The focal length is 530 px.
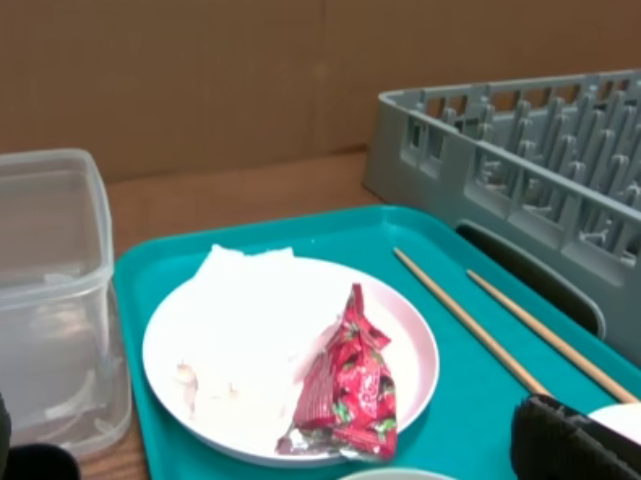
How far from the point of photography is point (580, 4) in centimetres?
76.7

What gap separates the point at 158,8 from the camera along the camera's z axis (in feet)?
1.711

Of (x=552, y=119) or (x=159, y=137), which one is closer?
(x=159, y=137)

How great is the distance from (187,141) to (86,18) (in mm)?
168

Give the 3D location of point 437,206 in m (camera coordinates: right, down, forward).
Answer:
(0.109, -0.032, 0.515)

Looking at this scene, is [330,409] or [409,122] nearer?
[330,409]

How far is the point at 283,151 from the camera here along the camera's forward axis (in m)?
0.665

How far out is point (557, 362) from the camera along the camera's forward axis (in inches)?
14.76

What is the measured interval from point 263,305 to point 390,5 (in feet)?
1.415

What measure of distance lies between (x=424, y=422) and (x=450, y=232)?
21.1cm

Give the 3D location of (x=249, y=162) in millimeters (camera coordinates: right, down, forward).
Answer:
(-90, -96, 651)

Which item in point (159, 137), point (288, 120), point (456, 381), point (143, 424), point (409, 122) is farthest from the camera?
point (288, 120)

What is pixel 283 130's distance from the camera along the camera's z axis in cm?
65.2

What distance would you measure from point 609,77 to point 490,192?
16.36 inches

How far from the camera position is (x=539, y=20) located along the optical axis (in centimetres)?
74.9

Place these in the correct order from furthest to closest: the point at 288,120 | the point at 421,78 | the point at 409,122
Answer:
the point at 421,78 → the point at 288,120 → the point at 409,122

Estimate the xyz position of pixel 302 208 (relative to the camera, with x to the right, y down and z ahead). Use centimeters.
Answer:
(-2.0, -3.4, 55.9)

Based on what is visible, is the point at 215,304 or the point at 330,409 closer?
the point at 330,409

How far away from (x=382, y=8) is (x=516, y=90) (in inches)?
7.69

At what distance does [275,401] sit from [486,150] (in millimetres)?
275

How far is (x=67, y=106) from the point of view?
527 mm

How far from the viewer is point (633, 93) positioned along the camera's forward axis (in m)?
0.781

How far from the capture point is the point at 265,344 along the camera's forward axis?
1.180ft
